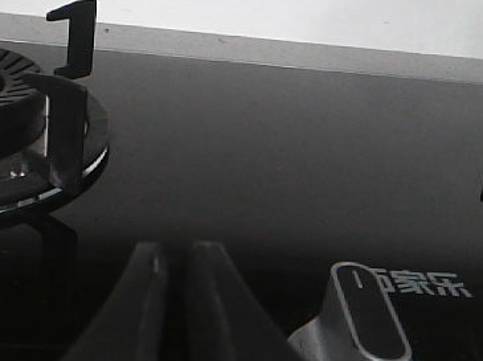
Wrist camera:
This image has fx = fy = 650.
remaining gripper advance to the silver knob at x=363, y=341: 45 millimetres
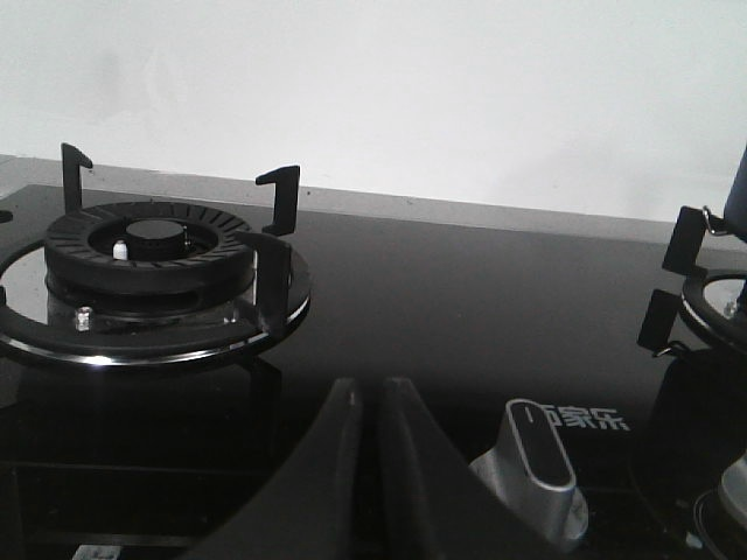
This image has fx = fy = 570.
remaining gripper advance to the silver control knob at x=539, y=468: 45 millimetres
